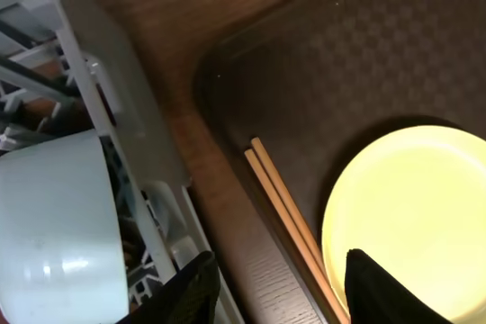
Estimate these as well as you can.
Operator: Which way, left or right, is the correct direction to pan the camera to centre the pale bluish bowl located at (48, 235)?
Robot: left
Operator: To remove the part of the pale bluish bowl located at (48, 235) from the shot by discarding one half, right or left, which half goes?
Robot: left
